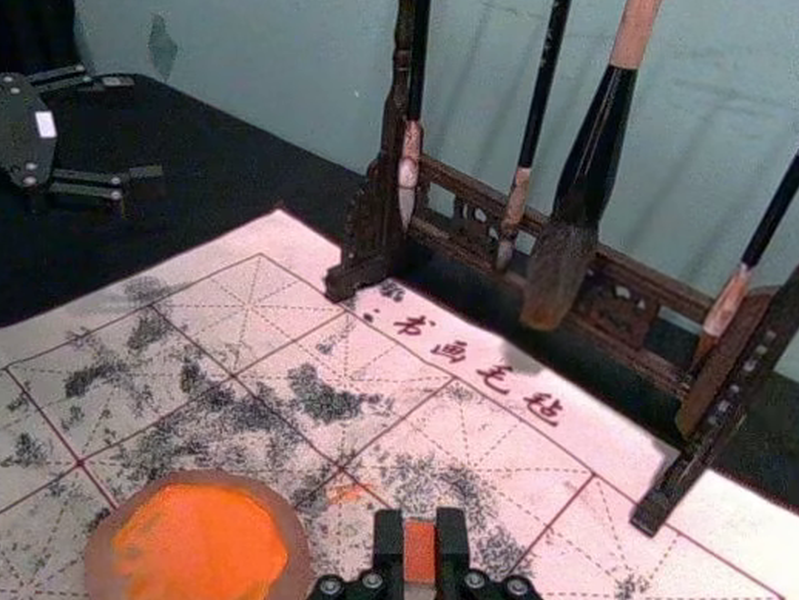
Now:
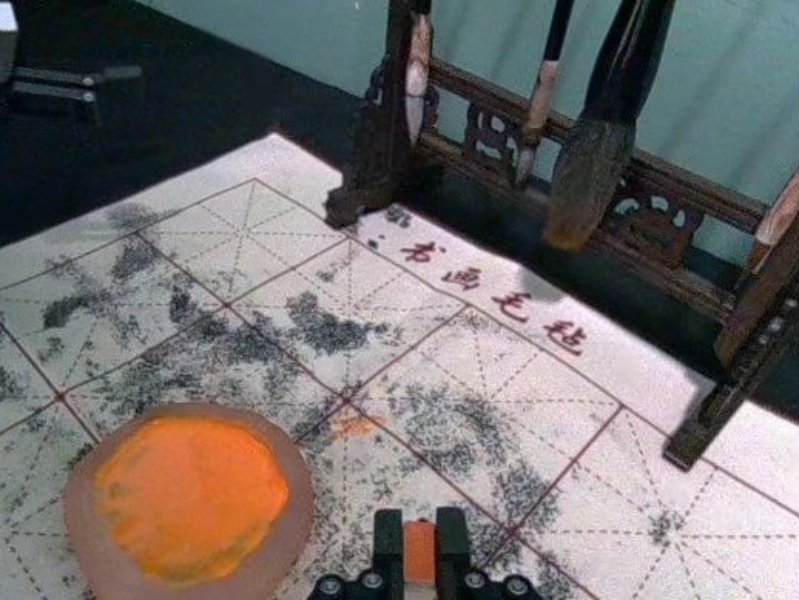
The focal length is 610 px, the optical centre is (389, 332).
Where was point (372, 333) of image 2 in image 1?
[366, 404]
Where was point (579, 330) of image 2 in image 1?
[556, 402]
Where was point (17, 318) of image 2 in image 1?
[42, 388]
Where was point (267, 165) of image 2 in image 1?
[272, 241]
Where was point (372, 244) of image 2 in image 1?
[367, 317]
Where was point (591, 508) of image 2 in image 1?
[563, 572]
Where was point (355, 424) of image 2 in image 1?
[349, 492]
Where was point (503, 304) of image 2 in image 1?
[487, 377]
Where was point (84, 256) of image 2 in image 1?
[102, 328]
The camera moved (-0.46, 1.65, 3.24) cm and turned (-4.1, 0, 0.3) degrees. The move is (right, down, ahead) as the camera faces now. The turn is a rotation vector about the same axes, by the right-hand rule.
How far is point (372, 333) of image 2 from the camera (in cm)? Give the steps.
Match in image 1: (366, 404)
Lens distortion: small
With the camera's turn undone = (366, 404) rotated by (4.1, 0, -0.3) degrees = (366, 360)
Disparity in y = 360 - 333 = 27 px
Pixels from centre = 360 - 332 = 28 px
Depth = (focal length × move down - pixels from centre × move ahead) / disparity = (610 × 1.65 - 28 × 3.24) / 27 = (1006.5 - 90.72) / 27 = 915.78 / 27 = 33.9 cm
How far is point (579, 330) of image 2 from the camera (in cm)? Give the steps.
Match in image 1: (556, 402)
Lens distortion: small
With the camera's turn undone = (556, 402) rotated by (4.1, 0, -0.3) degrees = (555, 357)
Disparity in y = 357 - 330 = 27 px
Pixels from centre = 357 - 332 = 25 px
Depth = (focal length × move down - pixels from centre × move ahead) / disparity = (610 × 1.65 - 25 × 3.24) / 27 = (1006.5 - 81) / 27 = 925.5 / 27 = 34.3 cm
